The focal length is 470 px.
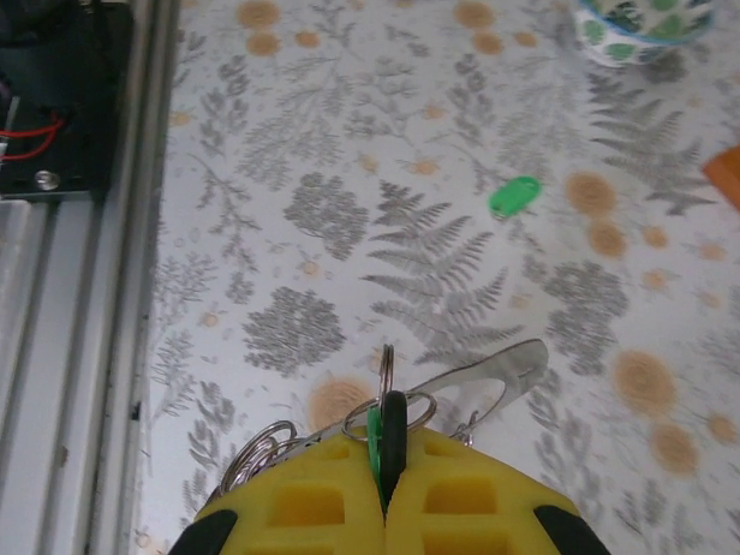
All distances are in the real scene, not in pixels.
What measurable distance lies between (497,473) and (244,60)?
0.411 metres

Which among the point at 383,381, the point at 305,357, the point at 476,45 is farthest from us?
the point at 476,45

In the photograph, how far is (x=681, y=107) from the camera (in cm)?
41.0

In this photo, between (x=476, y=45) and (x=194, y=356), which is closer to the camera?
(x=194, y=356)

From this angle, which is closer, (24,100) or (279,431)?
(279,431)

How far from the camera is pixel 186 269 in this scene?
0.312 meters

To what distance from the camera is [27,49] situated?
11.14 inches

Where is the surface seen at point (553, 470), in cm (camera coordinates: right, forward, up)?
(10.8, 27.2, -11.3)

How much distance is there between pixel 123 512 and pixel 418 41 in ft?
1.381

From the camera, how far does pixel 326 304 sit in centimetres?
30.8

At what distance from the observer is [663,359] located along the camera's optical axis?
30.6cm

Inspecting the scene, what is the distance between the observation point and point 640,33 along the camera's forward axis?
1.417 feet

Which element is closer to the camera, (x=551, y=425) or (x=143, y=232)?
(x=551, y=425)

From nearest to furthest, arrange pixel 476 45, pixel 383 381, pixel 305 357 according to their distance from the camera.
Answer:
1. pixel 383 381
2. pixel 305 357
3. pixel 476 45

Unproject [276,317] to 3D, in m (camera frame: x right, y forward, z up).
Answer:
(-0.060, 0.302, -0.026)

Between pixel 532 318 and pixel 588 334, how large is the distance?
38 millimetres

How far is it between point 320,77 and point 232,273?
0.192 m

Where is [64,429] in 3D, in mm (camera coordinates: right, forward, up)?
(-174, 268, -87)

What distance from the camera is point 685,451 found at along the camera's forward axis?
281 millimetres

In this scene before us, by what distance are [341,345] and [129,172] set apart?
203 millimetres

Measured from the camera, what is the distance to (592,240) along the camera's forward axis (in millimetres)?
343

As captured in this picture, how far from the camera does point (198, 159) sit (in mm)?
351

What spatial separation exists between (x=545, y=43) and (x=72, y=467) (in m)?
0.495
